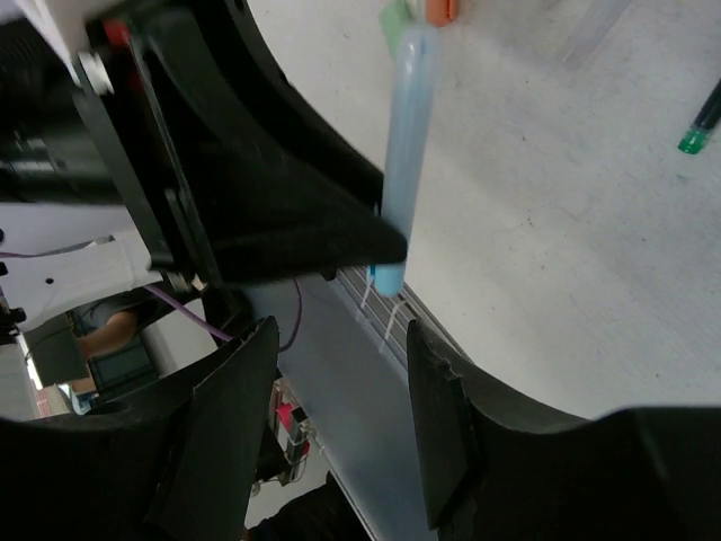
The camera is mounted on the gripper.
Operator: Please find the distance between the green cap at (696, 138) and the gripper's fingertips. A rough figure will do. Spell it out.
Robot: eight inches
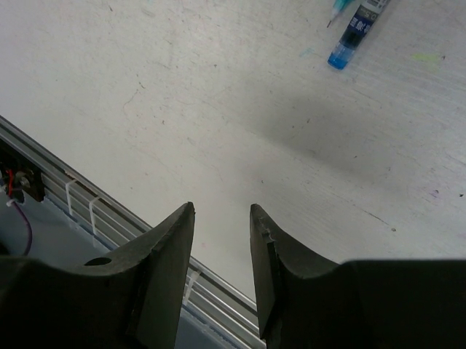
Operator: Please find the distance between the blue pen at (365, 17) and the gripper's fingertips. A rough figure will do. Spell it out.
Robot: four inches
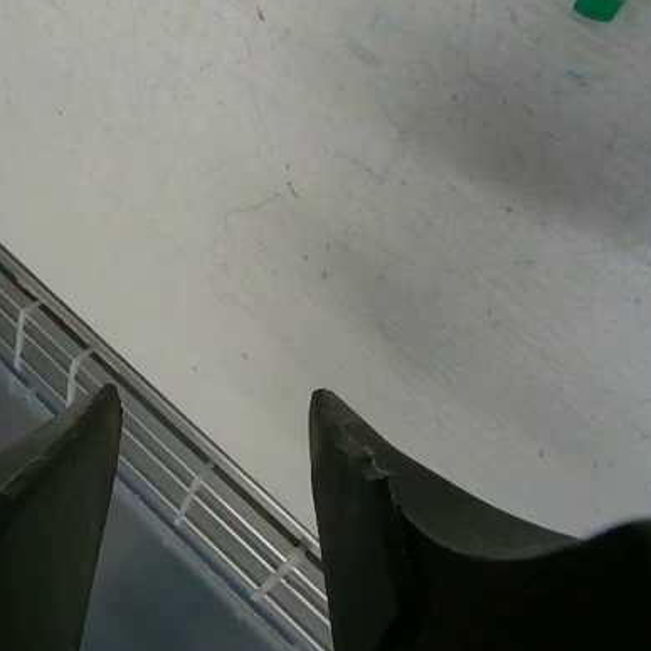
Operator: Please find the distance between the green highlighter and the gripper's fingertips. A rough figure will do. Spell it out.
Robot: five inches
